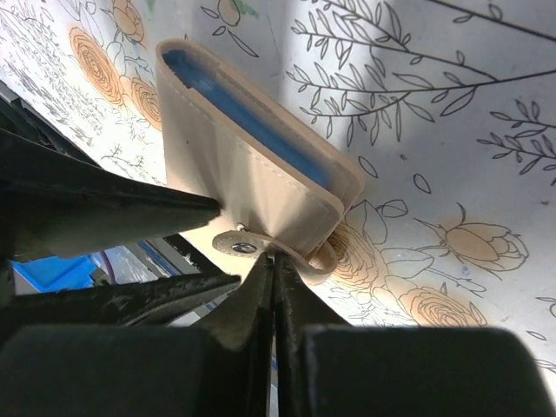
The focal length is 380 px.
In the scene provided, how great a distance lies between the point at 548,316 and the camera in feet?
0.309

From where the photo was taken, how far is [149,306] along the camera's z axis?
0.107 meters

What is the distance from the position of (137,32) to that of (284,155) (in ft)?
0.256

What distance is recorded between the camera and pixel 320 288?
0.171 meters

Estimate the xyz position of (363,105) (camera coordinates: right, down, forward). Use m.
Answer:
(0.021, -0.025, 0.092)

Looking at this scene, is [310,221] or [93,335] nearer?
[93,335]

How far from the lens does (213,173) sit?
13.4 cm

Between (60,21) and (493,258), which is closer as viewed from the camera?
(493,258)

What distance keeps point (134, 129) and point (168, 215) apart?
0.088m

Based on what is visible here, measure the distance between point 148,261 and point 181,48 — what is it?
0.289 meters

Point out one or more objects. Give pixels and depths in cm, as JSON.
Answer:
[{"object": "short strap", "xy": [240, 246], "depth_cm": 14.6}]

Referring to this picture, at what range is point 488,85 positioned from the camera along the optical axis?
7.1 centimetres

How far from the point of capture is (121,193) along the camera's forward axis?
11.8 centimetres

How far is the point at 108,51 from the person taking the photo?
16.6 cm

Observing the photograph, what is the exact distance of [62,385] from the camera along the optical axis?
3.1cm

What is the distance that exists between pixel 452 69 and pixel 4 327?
10.5cm

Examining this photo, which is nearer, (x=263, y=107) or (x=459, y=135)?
(x=459, y=135)

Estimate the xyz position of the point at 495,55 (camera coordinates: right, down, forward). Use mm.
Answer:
(39, -27, 67)
